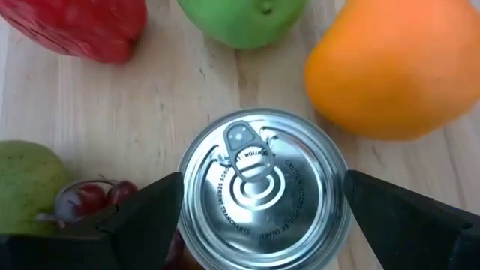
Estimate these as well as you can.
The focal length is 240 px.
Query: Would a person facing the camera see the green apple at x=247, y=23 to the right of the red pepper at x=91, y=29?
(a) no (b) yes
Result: (a) no
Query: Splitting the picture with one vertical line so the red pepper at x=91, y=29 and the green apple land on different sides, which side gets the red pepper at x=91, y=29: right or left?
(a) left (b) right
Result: (a) left
